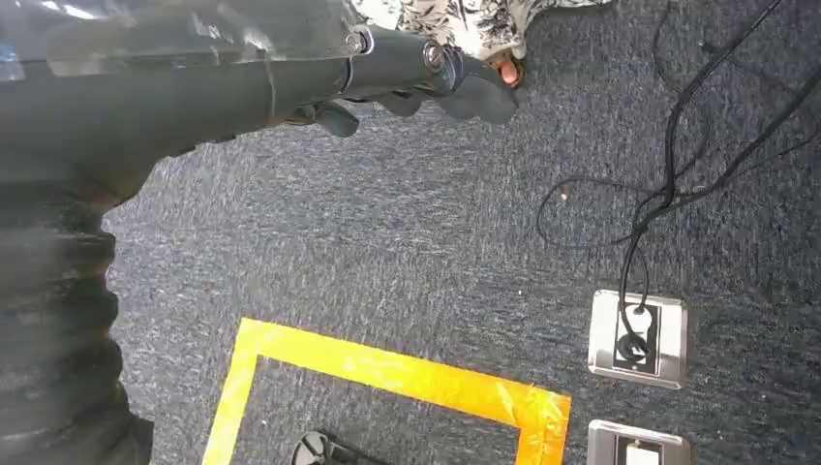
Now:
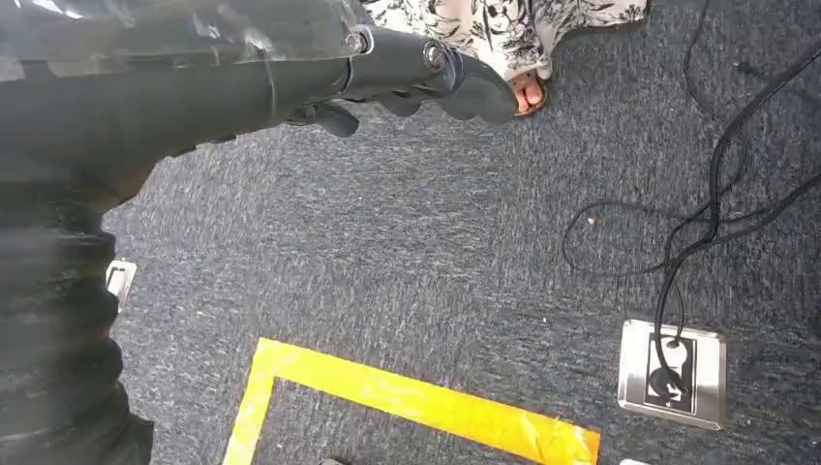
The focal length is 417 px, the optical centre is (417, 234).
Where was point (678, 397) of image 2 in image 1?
[643, 360]
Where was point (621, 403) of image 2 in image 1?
[590, 368]
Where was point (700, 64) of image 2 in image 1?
[667, 44]
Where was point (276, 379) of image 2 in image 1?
[259, 357]
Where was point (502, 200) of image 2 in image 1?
[479, 177]
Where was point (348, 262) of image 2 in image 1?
[328, 241]
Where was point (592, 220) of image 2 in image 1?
[564, 195]
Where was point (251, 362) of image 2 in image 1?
[234, 342]
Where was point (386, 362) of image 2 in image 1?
[368, 338]
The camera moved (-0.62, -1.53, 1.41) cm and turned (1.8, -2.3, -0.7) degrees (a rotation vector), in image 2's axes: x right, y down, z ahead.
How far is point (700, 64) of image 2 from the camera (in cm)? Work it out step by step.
Same point in image 1: (667, 44)
Lens distortion: small
With the camera's turn undone = (667, 44) rotated by (-1.8, 2.3, 0.7) degrees = (689, 58)
Parallax in x = 689 - 700 = -11 px
Pixels from centre = 689 - 417 = 272 px
Depth = (focal length · move right - pixels from centre · move ahead) / parallax = (417 · (-0.62) - 272 · 1.41) / (-11) = (-258.54 - 383.52) / (-11) = -642.06 / (-11) = 58.4 cm
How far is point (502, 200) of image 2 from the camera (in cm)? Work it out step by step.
Same point in image 1: (479, 177)
Lens distortion: small
With the camera's turn undone = (479, 177) rotated by (-1.8, 2.3, 0.7) degrees = (497, 191)
Parallax in y = 191 - 200 = -9 px, too small to triangulate
Depth by eye ≈ 65.3 cm
